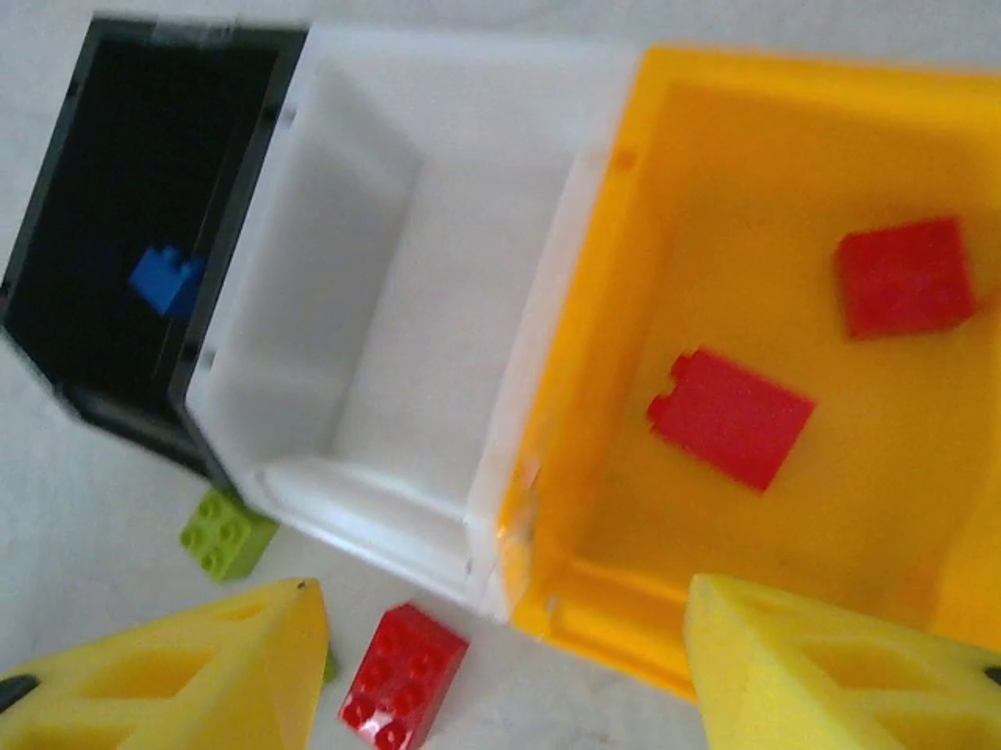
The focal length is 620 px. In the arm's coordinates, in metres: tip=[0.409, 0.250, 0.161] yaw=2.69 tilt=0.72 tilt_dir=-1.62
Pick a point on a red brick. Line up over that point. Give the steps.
Red brick: pixel (404, 671)
Spot straight below the gripper: (628, 542)
Error right in the picture ~ -0.085 m
Error up in the picture ~ -0.048 m
Picture right, in the arm's axes = (cos(yaw), sin(yaw)) = (cos(2.69), sin(2.69)) = (-0.900, 0.436)
Picture up, in the arm's axes = (-sin(yaw), cos(yaw)) = (-0.436, -0.900)
Move = error right * picture right + error up * picture up = -0.085 * (-0.900, 0.436) + (-0.048) * (-0.436, -0.900) = (0.097, 0.006) m
New position = tip + move = (0.409, 0.250) + (0.097, 0.006) = (0.506, 0.256) m
Distance to move = sqrt(0.097**2 + 0.006**2) = 0.097 m
Already lined up (within 0.02 m)? 0.097 >= 0.02, so no
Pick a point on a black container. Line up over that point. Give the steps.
Black container: pixel (110, 142)
Spot straight below the gripper: (628, 542)
Error right in the picture ~ -0.205 m
Error up in the picture ~ 0.169 m
Picture right, in the arm's axes = (cos(yaw), sin(yaw)) = (cos(2.69), sin(2.69)) = (-0.900, 0.436)
Picture up, in the arm's axes = (-sin(yaw), cos(yaw)) = (-0.436, -0.900)
Move = error right * picture right + error up * picture up = -0.205 * (-0.900, 0.436) + 0.169 * (-0.436, -0.900) = (0.111, -0.241) m
New position = tip + move = (0.409, 0.250) + (0.111, -0.241) = (0.520, 0.009) m
Distance to move = sqrt(0.111**2 + (-0.241)**2) = 0.265 m
Already lined up (within 0.02 m)? 0.265 >= 0.02, so no
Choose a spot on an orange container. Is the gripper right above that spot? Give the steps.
Orange container: pixel (626, 469)
Spot straight below the gripper: (628, 542)
Error right in the picture ~ 0.000 m
Error up in the picture ~ 0.027 m
Picture right, in the arm's axes = (cos(yaw), sin(yaw)) = (cos(2.69), sin(2.69)) = (-0.900, 0.436)
Picture up, in the arm's axes = (-sin(yaw), cos(yaw)) = (-0.436, -0.900)
Move = error right * picture right + error up * picture up = 0.000 * (-0.900, 0.436) + 0.027 * (-0.436, -0.900) = (-0.012, -0.024) m
New position = tip + move = (0.409, 0.250) + (-0.012, -0.024) = (0.397, 0.226) m
Distance to move = sqrt((-0.012)**2 + (-0.024)**2) = 0.027 m
Lined up (within 0.02 m)? 0.027 >= 0.02, so no
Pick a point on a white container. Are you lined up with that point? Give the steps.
White container: pixel (391, 283)
Spot straight below the gripper: (628, 542)
Error right in the picture ~ -0.098 m
Error up in the picture ~ 0.109 m
Picture right, in the arm's axes = (cos(yaw), sin(yaw)) = (cos(2.69), sin(2.69)) = (-0.900, 0.436)
Picture up, in the arm's axes = (-sin(yaw), cos(yaw)) = (-0.436, -0.900)
Move = error right * picture right + error up * picture up = -0.098 * (-0.900, 0.436) + 0.109 * (-0.436, -0.900) = (0.041, -0.141) m
New position = tip + move = (0.409, 0.250) + (0.041, -0.141) = (0.450, 0.109) m
Distance to move = sqrt(0.041**2 + (-0.141)**2) = 0.147 m
Lined up (within 0.02 m)? 0.147 >= 0.02, so no
